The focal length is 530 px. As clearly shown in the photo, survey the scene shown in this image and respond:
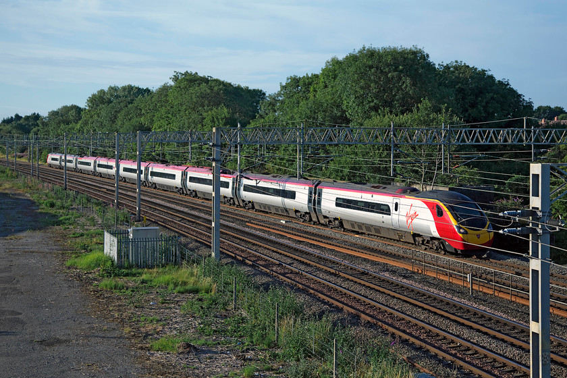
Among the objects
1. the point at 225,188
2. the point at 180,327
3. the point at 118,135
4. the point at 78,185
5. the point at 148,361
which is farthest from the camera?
the point at 78,185

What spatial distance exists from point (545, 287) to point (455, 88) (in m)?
60.7

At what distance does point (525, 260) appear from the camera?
80.4ft

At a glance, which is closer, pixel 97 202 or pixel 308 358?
pixel 308 358

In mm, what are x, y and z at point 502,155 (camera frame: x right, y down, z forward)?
(24124, -3680, 58438)

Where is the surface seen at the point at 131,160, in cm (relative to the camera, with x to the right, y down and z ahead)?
(-1802, -332, 6281)

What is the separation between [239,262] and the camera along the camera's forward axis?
78.3 ft

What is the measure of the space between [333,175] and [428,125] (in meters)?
9.03

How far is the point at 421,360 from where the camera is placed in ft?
41.6

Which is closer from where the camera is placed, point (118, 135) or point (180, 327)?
point (180, 327)

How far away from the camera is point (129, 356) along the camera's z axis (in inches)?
509

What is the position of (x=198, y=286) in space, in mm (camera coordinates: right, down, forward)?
(-3126, 3570, 19422)

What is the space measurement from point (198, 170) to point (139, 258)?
25.1m

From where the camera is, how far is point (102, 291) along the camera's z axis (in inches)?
749

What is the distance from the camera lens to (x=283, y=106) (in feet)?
247

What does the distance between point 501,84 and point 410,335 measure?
222ft

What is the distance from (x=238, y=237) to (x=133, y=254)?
7843mm

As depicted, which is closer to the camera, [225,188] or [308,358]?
[308,358]

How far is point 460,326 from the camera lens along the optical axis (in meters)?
15.2

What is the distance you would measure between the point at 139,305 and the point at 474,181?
29.6m

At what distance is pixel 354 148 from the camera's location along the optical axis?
145ft

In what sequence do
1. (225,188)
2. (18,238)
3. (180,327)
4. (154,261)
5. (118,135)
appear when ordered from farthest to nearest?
(225,188), (118,135), (18,238), (154,261), (180,327)

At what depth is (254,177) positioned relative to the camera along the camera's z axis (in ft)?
130
